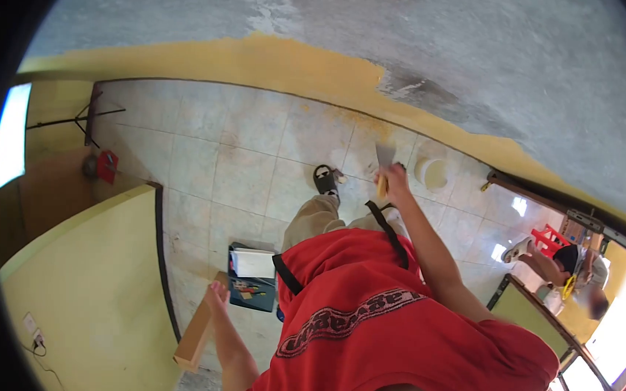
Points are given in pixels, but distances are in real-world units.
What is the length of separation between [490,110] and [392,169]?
0.318 m

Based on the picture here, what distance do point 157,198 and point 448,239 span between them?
2.273 meters

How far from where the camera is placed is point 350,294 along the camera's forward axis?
29.1 centimetres

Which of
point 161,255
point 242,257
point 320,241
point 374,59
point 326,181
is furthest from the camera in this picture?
point 161,255

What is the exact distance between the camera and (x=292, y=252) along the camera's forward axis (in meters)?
0.538

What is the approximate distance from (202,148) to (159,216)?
72.6 centimetres

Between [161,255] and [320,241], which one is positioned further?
[161,255]

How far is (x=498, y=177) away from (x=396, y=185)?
57.69 inches

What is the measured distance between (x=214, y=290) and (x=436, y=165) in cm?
129.1

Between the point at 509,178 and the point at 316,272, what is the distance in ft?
6.104

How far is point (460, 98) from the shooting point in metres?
0.409

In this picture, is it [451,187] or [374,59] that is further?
[451,187]

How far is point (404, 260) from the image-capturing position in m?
0.427

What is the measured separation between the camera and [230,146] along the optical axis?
54.93 inches

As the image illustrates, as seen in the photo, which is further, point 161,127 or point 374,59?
point 161,127

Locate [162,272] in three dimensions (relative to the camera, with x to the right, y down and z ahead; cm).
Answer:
(-148.9, 71.4, 174.9)

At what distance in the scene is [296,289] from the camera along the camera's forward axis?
395 millimetres

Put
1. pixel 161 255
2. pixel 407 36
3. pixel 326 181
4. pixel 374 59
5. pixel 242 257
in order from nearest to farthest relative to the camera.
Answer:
pixel 407 36 → pixel 374 59 → pixel 326 181 → pixel 242 257 → pixel 161 255

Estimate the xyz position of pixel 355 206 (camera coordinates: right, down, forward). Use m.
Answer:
(0.265, 0.070, 1.411)

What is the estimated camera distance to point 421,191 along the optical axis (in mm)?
1401

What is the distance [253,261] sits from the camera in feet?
5.057

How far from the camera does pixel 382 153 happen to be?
2.080 feet

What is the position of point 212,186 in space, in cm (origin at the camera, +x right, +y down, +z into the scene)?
(-70.7, -7.0, 147.8)
